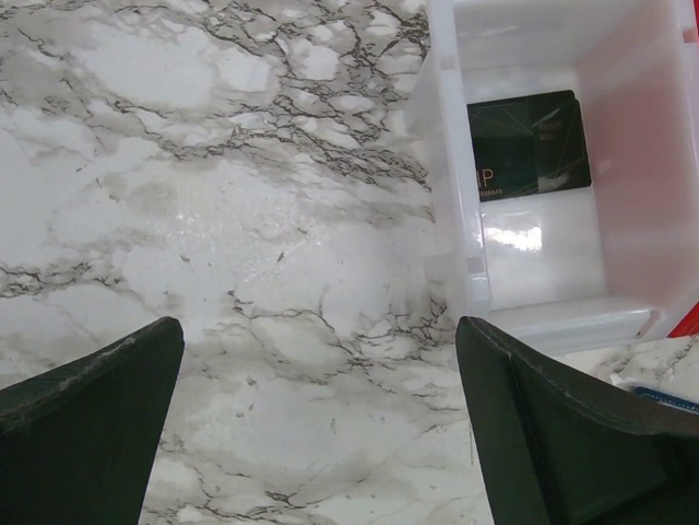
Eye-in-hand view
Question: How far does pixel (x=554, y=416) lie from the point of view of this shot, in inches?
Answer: 3.3 in from the camera.

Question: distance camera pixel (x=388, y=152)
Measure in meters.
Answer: Close to 0.282 m.

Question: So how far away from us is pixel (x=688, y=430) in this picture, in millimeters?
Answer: 58 mm, roughly.

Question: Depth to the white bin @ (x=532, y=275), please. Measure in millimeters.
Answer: The camera is 284 mm from the white bin @ (x=532, y=275).

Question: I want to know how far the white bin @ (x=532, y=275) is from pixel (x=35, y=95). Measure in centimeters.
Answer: About 31.0 cm.

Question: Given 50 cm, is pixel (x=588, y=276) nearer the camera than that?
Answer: Yes

